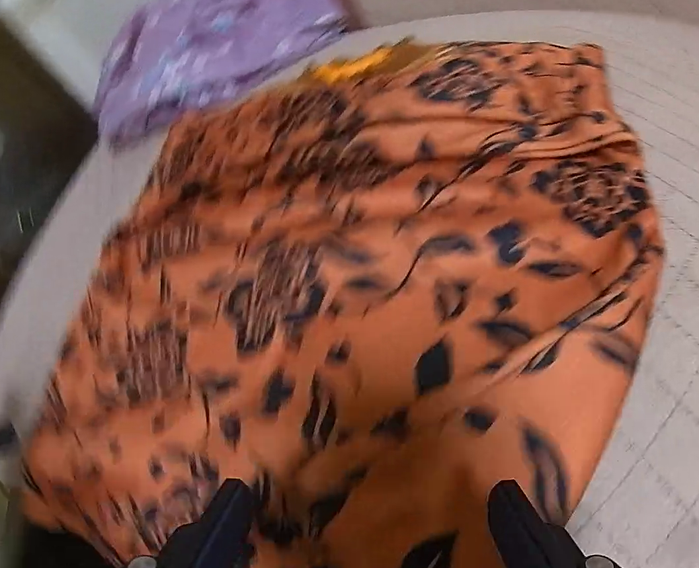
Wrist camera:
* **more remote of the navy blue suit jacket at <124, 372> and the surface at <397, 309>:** can't see any navy blue suit jacket
* **depth reading for the surface at <329, 252>:** 254 millimeters
* **purple flowered garment pixel:** <221, 61>
